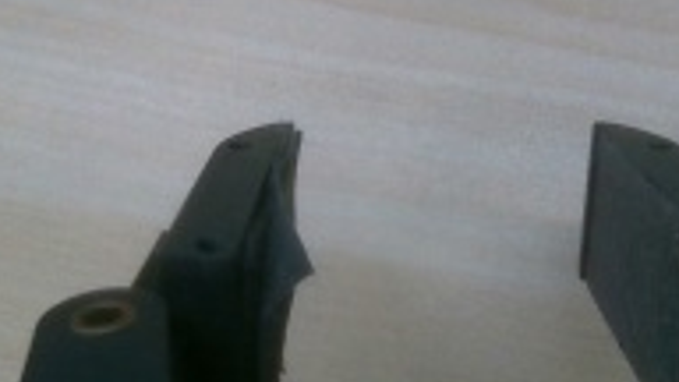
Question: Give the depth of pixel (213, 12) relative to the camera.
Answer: 0.153 m

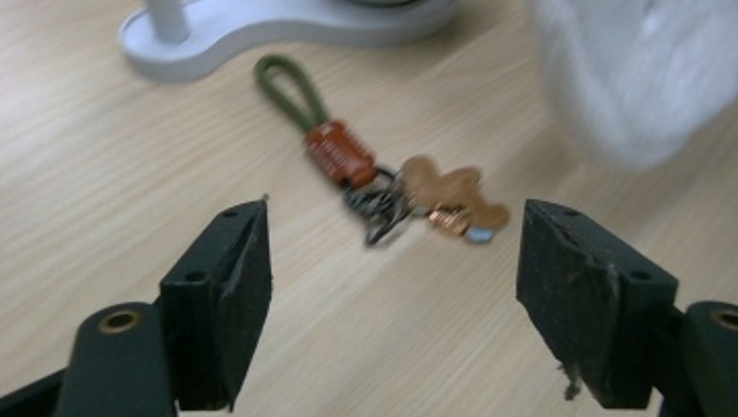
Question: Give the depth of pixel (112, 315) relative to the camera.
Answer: 0.067 m

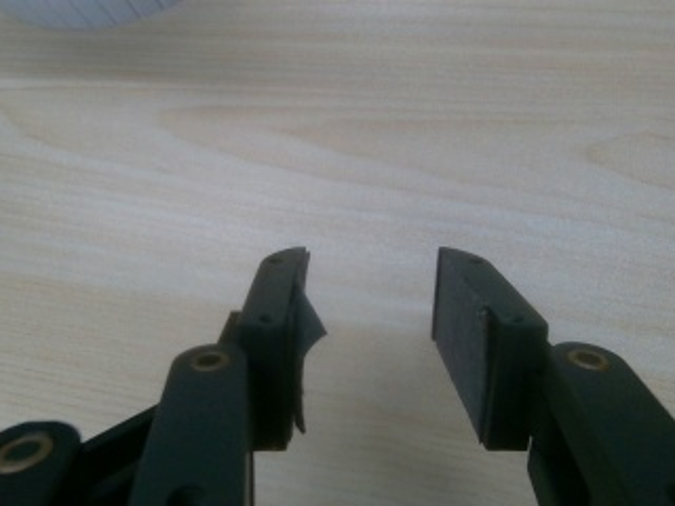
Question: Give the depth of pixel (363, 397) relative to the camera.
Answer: 0.140 m

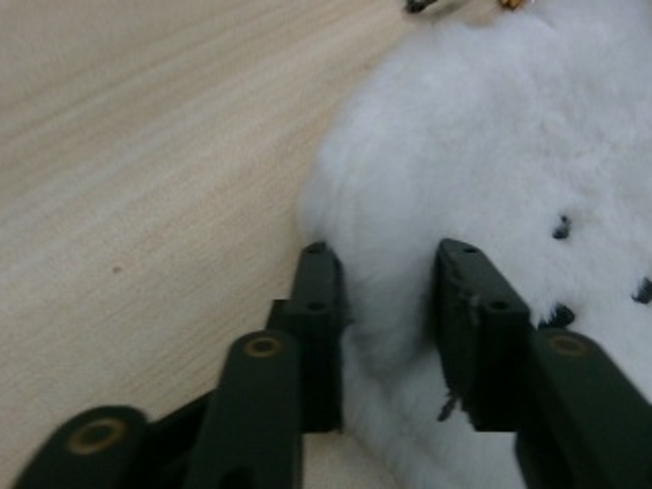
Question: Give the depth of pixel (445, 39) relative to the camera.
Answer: 0.118 m

